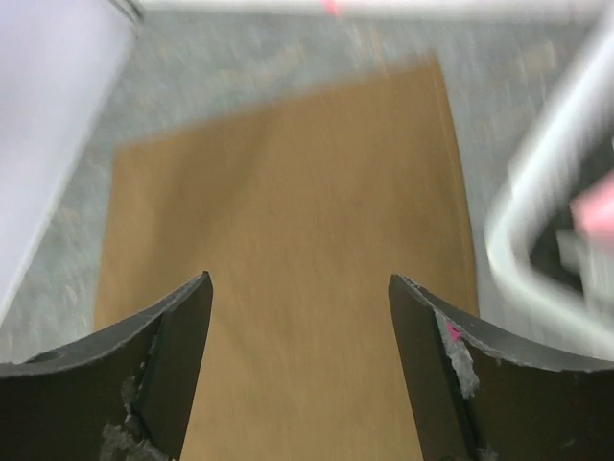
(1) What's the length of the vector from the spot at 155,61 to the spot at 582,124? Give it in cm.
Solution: About 56.1 centimetres.
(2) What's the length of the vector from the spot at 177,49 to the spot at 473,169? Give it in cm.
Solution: About 46.3 centimetres.
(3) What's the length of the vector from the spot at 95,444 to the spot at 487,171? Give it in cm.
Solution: About 35.3 centimetres.
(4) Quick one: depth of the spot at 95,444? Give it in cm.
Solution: About 6.8 centimetres.
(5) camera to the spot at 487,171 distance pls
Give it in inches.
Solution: About 13.4 inches.
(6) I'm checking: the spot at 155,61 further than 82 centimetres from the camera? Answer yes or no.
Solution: No.
